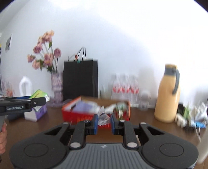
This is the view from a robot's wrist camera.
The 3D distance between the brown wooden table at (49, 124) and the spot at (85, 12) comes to ninety centimetres.
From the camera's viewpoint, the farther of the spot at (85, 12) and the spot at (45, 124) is the spot at (85, 12).
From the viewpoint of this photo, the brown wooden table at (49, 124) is forty centimetres away.
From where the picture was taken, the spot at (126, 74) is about sixty-five centimetres away.
